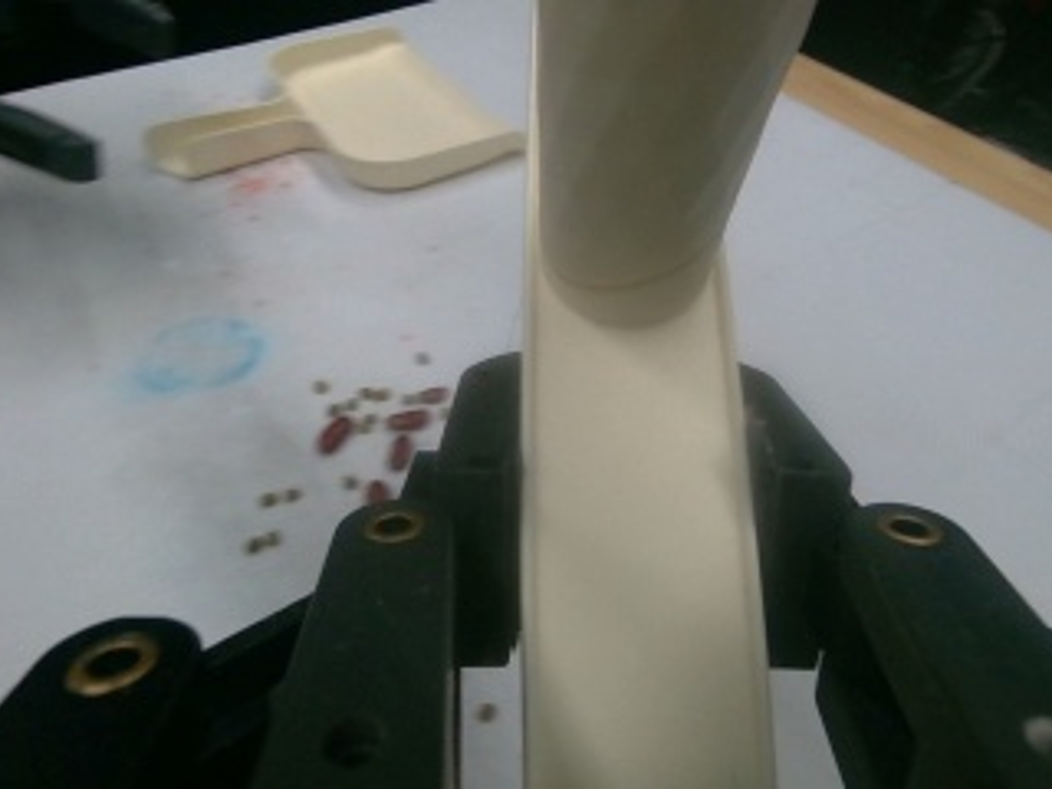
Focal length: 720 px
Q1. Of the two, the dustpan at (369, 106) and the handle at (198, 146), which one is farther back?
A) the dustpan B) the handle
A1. A

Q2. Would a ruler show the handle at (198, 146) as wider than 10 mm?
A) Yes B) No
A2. A

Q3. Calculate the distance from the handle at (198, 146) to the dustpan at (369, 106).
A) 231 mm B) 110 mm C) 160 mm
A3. B

